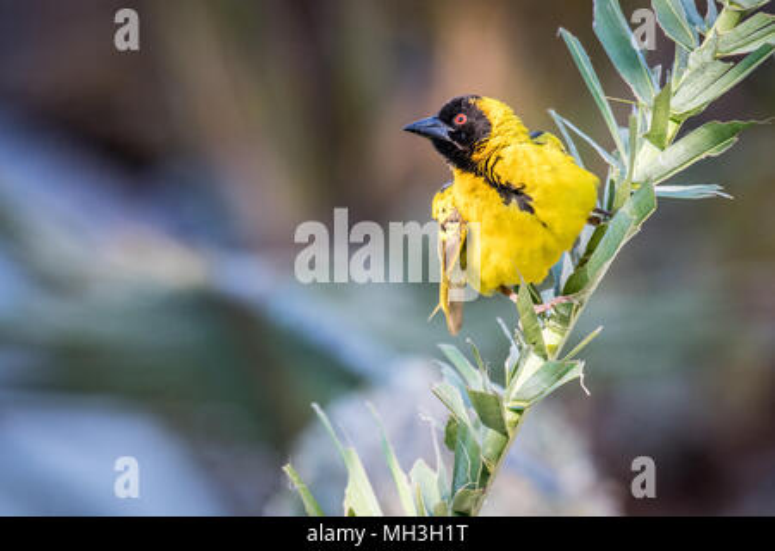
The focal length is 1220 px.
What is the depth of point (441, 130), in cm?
70.0
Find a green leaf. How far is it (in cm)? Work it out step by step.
Pixel: (593, 86)
Opposite edges: (564, 30), (624, 157)
Size in pixels = √((624 − 564)² + (157 − 30)²) = 140 px
Physical size ≈ 5.6 cm
Distance = focal length × physical size ÷ size in pixels = 1220 × 5.6 ÷ 140 = 48.8 cm
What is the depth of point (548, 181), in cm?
66.2
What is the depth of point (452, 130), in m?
0.698
